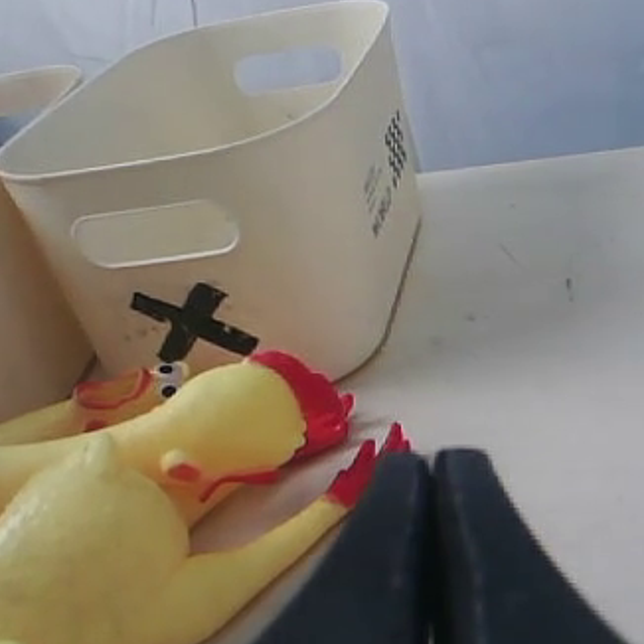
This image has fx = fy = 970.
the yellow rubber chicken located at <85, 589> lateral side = left
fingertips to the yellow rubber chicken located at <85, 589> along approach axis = 18.0 centimeters
